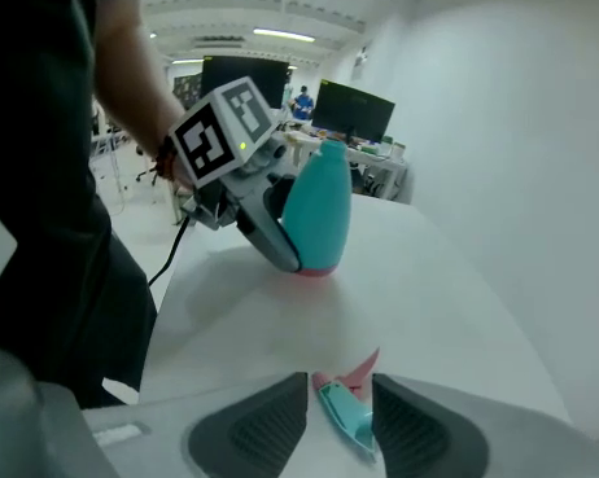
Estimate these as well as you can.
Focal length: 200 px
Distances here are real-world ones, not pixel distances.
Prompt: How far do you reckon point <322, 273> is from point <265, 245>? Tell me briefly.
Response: Just about 0.074 m.

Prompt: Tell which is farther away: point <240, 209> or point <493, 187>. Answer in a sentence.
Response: It's point <493, 187>.

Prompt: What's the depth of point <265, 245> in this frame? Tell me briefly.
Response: Roughly 0.200 m.

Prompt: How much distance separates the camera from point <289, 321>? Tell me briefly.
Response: Approximately 0.205 m.

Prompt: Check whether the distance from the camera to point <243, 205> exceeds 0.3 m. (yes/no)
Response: no

